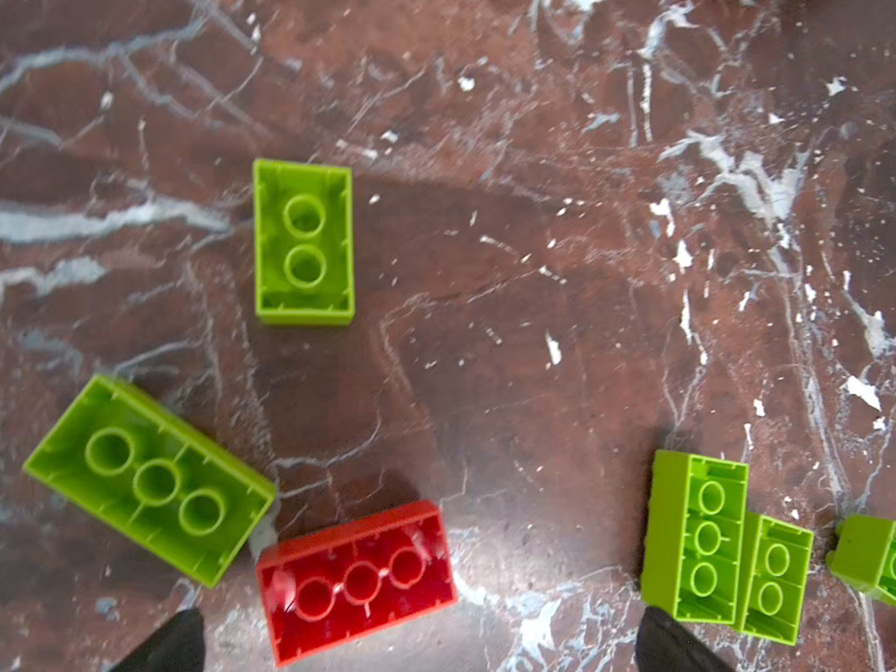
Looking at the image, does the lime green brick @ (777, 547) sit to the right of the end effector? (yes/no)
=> yes
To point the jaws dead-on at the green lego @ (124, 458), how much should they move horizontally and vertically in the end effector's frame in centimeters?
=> left: 9.1 centimeters / up: 0.7 centimeters
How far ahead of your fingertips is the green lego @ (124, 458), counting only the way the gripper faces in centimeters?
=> 5.3 centimeters
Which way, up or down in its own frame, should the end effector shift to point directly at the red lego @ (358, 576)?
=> down
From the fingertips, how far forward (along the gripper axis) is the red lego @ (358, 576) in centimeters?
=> 5.0 centimeters
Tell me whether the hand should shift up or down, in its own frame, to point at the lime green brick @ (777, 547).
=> down
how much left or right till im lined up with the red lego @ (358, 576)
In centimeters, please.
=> left: 2.0 centimeters
